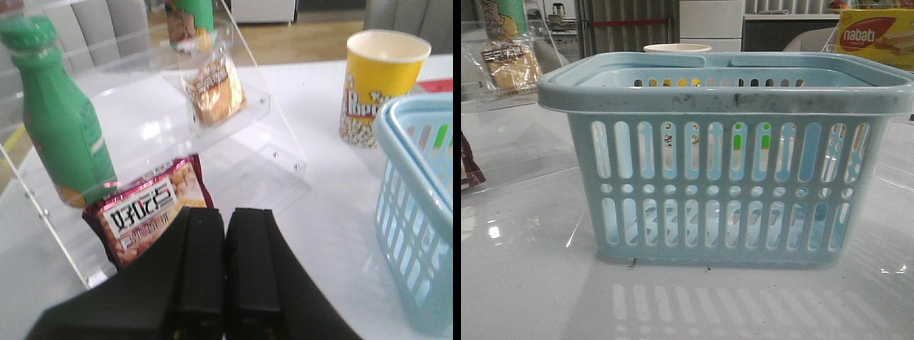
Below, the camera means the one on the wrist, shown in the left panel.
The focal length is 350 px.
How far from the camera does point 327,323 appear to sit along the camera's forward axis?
6.9 cm

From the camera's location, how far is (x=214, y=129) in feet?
1.58

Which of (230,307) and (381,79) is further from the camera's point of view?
(381,79)

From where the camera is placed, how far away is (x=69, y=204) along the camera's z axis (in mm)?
382

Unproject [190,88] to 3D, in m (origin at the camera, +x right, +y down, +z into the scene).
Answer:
(-0.048, -0.086, 0.454)

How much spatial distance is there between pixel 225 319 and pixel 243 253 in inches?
0.74

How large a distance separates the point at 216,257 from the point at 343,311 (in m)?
0.37

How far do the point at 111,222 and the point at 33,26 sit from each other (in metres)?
0.20

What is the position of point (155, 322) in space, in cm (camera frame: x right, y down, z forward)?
(-1.3, 3.1, 6.4)

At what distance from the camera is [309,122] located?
68.6cm

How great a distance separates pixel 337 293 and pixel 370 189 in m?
0.19

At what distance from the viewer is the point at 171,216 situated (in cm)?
40.7

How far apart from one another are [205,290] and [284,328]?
0.061 feet

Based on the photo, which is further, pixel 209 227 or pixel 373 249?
pixel 373 249

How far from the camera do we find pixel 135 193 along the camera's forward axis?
37.4 cm

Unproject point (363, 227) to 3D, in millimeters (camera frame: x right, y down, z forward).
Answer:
(189, 101, 484)

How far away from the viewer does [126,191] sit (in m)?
0.38

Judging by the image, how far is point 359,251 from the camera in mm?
454

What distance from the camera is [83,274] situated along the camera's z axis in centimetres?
44.1

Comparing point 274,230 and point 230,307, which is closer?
point 230,307

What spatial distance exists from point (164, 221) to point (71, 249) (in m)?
0.17

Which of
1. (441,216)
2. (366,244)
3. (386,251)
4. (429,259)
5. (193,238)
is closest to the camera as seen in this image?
(193,238)

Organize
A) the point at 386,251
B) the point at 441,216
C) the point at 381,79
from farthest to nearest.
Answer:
1. the point at 381,79
2. the point at 386,251
3. the point at 441,216
